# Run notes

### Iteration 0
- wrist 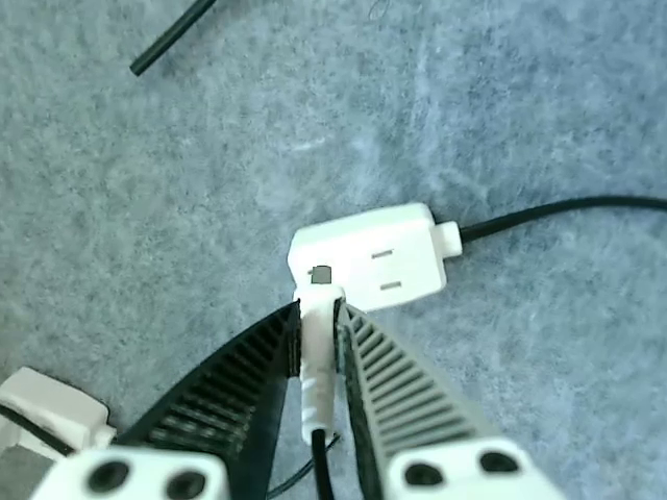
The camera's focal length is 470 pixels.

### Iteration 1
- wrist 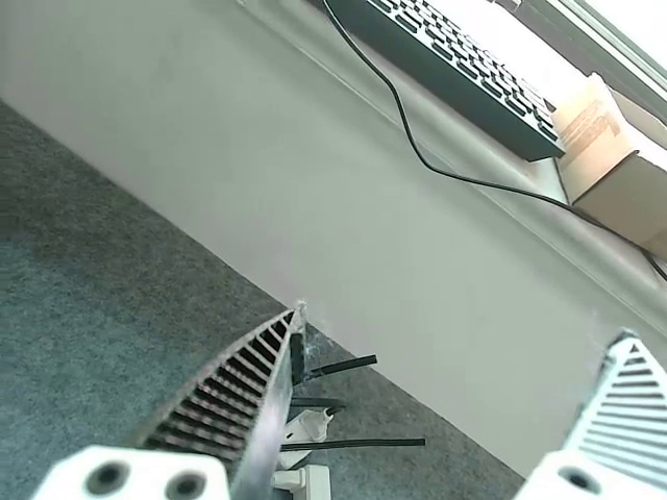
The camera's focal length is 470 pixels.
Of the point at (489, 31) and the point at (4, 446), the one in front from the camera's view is the point at (4, 446).
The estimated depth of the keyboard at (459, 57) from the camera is 30.0 cm.
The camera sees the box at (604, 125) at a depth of 30.5 cm.
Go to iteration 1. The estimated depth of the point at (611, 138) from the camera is 29.4 cm.
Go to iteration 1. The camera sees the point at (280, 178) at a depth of 39.7 cm.
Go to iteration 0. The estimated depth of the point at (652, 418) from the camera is 17.7 cm.
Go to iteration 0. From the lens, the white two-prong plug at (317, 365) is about 13.1 cm away.
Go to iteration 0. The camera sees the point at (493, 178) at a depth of 15.9 cm.
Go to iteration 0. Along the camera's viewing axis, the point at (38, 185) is 19.8 cm out.
